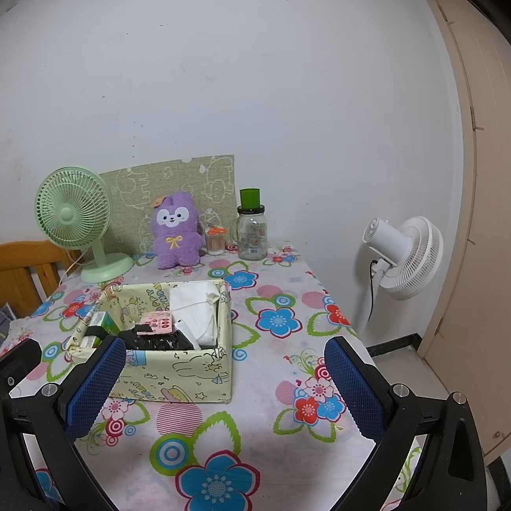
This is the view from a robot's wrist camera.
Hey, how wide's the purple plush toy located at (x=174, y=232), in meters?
Roughly 0.138 m
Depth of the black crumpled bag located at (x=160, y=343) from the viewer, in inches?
Roughly 10.3 in
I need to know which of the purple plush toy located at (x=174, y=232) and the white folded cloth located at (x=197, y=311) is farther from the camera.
The purple plush toy
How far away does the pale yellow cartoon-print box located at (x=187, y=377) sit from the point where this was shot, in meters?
Roughly 0.249 m
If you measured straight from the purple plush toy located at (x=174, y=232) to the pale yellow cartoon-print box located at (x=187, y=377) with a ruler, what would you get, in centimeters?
Roughly 46.2 cm
